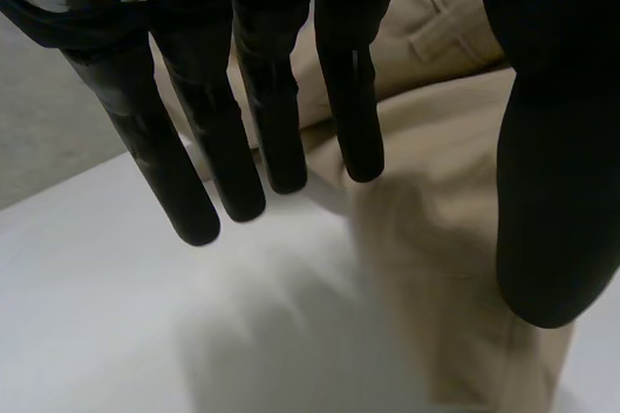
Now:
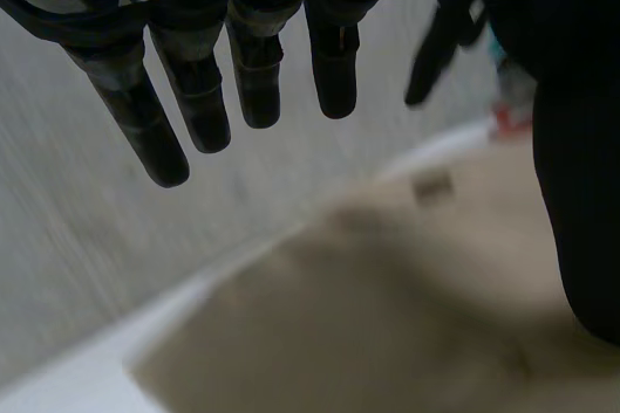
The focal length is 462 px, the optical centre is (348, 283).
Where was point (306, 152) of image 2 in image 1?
out of view
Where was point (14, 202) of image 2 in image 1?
out of view
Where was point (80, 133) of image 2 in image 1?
out of view
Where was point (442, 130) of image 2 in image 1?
out of view
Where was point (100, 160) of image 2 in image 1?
out of view
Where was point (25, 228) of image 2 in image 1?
out of view
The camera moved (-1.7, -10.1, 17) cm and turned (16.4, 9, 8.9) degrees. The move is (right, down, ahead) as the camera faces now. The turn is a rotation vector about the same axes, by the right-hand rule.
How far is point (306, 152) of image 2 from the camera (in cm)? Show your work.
Match in image 1: out of view, so can't triangulate
Depth by eye ≈ 67.8 cm
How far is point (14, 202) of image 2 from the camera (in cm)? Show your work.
Match in image 1: out of view, so can't triangulate
Depth by eye ≈ 47.3 cm
